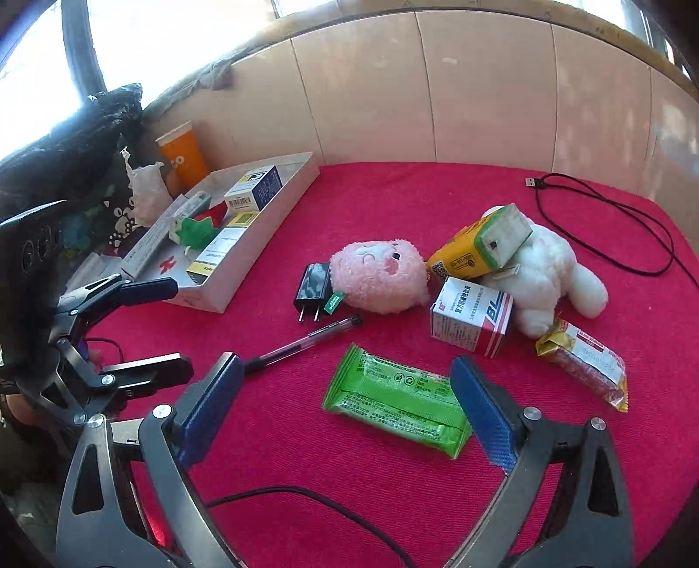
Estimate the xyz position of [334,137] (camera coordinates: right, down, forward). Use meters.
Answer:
(-0.020, -0.253, 0.411)

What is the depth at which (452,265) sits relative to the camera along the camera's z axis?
0.176m

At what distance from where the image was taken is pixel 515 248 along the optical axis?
0.145 metres

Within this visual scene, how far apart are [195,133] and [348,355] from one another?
1.985 feet

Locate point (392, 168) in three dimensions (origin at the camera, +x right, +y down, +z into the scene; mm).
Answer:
(73, -182, 388)

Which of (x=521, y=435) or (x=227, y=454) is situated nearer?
(x=521, y=435)

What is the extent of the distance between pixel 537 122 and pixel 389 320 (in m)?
0.365

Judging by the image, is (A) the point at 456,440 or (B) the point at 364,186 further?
(B) the point at 364,186

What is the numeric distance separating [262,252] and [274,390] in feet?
0.577

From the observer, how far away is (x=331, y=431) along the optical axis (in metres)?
0.152

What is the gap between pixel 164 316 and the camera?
0.269m

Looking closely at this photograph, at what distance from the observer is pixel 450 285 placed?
0.556 feet

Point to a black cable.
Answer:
[613,202]

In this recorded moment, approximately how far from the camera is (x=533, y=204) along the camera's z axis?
258 millimetres

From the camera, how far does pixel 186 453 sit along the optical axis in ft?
0.187

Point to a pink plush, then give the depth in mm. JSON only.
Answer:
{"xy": [376, 275], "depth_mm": 182}

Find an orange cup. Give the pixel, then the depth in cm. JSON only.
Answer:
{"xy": [184, 153], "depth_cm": 43.5}

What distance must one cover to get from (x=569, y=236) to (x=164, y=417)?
1.103 ft

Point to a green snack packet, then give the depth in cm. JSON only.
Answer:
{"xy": [393, 402], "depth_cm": 14.5}

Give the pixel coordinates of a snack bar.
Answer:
(581,363)

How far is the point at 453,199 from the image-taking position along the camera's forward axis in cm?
29.6

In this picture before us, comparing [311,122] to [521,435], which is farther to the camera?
[311,122]
